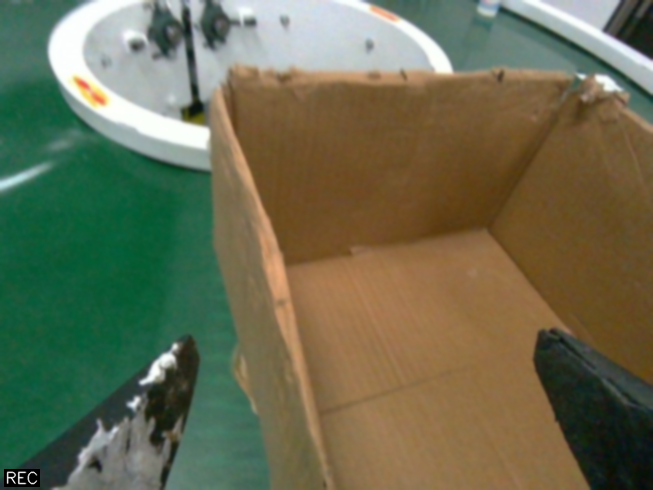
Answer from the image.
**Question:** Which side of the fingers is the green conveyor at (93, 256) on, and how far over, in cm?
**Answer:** left 23.9 cm

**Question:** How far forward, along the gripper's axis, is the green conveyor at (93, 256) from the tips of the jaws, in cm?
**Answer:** 26.2 cm

